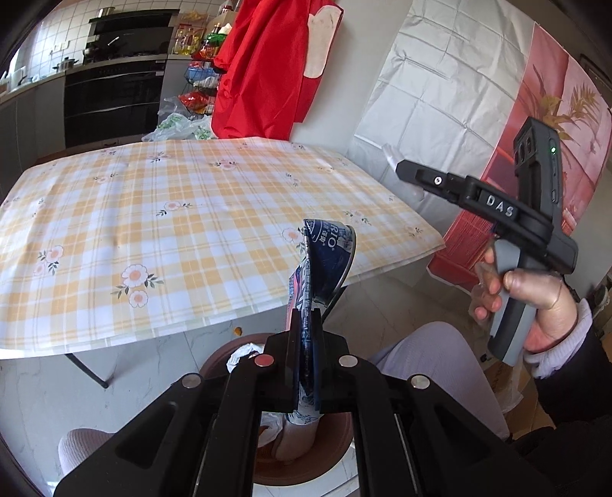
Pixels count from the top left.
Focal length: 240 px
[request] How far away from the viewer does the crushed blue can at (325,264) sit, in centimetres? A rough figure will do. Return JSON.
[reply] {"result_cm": 13}
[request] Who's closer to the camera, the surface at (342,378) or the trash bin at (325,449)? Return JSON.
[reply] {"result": "surface at (342,378)"}
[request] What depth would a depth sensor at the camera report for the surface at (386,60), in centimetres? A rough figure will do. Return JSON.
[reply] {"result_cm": 67}
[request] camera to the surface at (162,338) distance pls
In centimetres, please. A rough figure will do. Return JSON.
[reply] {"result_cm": 63}
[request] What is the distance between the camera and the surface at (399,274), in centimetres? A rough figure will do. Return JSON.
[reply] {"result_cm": 116}
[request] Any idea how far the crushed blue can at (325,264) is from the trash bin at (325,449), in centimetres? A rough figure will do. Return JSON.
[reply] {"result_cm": 35}
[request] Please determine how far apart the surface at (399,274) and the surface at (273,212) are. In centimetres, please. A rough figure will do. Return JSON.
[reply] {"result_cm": 93}
